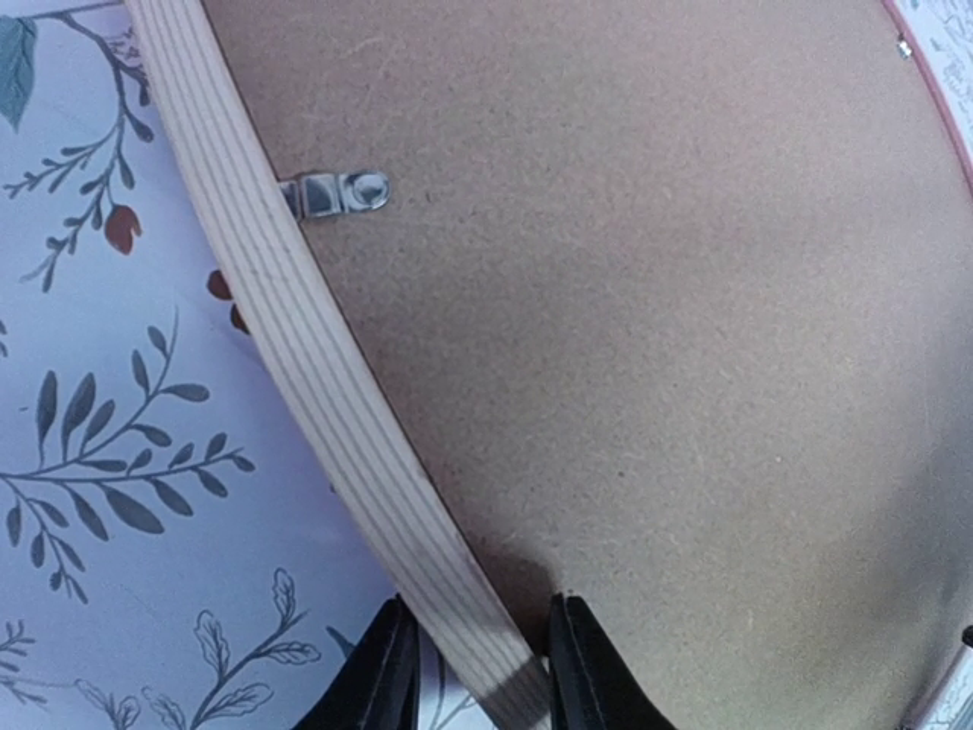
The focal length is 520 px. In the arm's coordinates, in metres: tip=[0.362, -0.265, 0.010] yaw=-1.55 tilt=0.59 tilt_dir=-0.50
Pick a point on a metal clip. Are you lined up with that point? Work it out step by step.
Metal clip: pixel (323, 193)
Spot straight below the gripper: (483, 620)
Error right in the image ≈ -0.031 m
Error up in the image ≈ 0.084 m
Image right, in the arm's axes = (cos(yaw), sin(yaw)) = (cos(-1.55), sin(-1.55)) = (0.021, -1.000)
Image up, in the arm's axes = (-sin(yaw), cos(yaw)) = (1.000, 0.021)
Move = error right × image right + error up × image up = -0.031 × (0.021, -1.000) + 0.084 × (1.000, 0.021) = (0.083, 0.033) m
Goal = tip + move = (0.362, -0.265) + (0.083, 0.033) = (0.445, -0.232) m
Distance to move = √(0.083² + 0.033²) = 0.089 m
Lined up (within 0.02 m)? 0.089 ≥ 0.02, so no
